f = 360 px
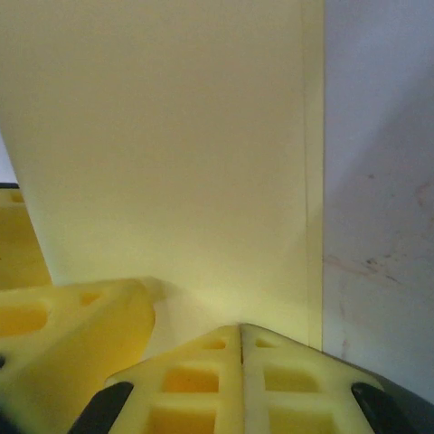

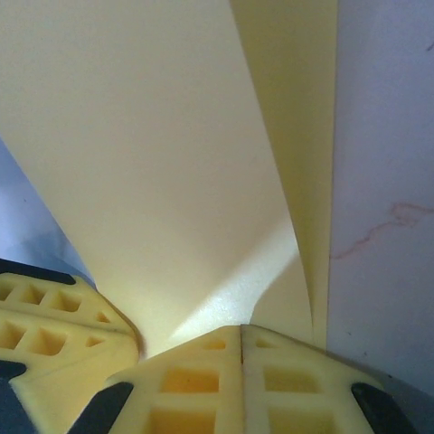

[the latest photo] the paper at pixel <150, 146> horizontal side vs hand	left
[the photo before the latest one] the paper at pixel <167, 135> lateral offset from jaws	1.7 centimeters left
